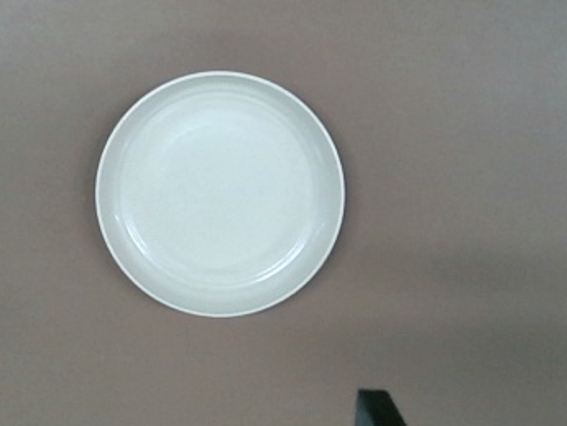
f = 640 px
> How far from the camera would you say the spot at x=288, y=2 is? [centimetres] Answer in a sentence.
The spot at x=288, y=2 has a depth from the camera of 50.6 centimetres.
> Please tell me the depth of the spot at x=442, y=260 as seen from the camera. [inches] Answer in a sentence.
The distance from the camera to the spot at x=442, y=260 is 21.7 inches.
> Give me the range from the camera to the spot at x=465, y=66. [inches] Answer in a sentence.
From where the picture was taken, the spot at x=465, y=66 is about 20.7 inches away.
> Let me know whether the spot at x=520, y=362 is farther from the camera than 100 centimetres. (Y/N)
N
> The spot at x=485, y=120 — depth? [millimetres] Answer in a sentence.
The z-distance from the camera to the spot at x=485, y=120 is 534 millimetres.
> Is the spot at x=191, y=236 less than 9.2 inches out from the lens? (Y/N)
N
